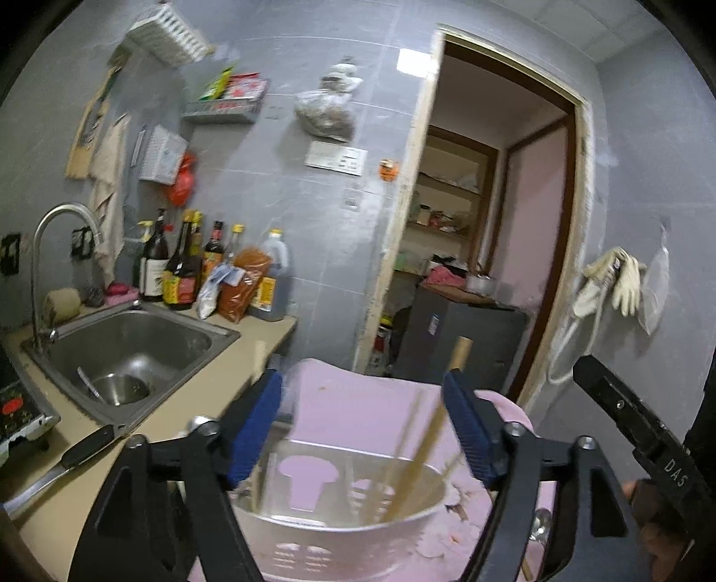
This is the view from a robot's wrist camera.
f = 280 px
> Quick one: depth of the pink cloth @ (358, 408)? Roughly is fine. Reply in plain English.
About 44 cm from the camera.
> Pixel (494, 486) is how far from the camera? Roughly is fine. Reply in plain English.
About 6 cm from the camera.
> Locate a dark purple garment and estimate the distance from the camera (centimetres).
I'd need a view that shows the dark purple garment, and this one doesn't.
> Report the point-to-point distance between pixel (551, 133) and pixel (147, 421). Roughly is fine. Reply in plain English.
It comes to 206 cm.
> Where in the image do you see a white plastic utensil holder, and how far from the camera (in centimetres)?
(340, 506), 19 cm
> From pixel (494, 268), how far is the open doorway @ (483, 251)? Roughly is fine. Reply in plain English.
They're about 21 cm apart.
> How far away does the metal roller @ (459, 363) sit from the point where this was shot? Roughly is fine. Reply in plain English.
There isn't a metal roller in this view.
